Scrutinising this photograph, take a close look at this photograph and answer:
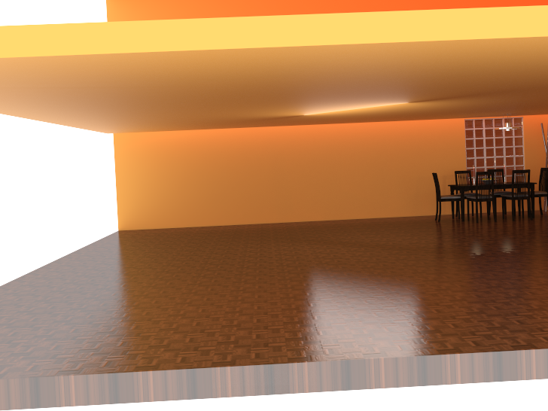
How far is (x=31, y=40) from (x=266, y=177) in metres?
8.55

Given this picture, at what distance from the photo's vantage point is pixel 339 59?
4109 mm

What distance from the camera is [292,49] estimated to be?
3.65 meters

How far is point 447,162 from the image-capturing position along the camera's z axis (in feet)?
39.5

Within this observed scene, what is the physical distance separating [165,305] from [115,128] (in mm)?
5321

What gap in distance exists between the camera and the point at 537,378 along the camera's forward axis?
3.70 metres

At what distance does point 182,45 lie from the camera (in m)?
3.55

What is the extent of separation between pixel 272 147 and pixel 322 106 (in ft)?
14.2

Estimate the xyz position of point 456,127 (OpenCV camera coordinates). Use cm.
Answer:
(331, -141, 1199)

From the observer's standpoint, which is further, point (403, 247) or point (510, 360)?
point (403, 247)

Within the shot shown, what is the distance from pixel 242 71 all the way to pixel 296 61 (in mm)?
489

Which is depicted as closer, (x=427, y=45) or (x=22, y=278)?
(x=427, y=45)

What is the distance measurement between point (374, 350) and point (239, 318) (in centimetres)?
125

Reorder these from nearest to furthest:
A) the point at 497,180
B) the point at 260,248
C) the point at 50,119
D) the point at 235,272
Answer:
the point at 235,272 → the point at 50,119 → the point at 260,248 → the point at 497,180

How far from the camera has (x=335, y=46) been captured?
3609mm

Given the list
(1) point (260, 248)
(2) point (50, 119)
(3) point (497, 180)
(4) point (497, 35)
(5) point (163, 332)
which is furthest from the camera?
(3) point (497, 180)

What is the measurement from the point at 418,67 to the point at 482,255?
124 inches

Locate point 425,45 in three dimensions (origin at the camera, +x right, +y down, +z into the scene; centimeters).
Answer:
(85, -90, 371)

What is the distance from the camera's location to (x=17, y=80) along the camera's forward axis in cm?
445

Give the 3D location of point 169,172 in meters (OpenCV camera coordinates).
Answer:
(-1.86, -0.59, 11.96)

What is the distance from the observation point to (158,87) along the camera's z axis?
5.16 m

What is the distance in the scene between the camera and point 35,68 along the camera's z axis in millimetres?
3958

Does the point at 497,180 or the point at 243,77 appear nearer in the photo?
the point at 243,77
